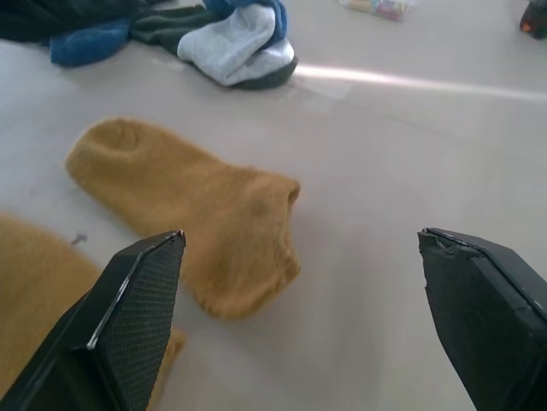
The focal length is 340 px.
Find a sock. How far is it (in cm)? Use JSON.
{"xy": [86, 46], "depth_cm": 29.4}
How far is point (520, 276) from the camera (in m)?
0.07
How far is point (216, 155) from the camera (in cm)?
23.7
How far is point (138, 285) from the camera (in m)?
0.07
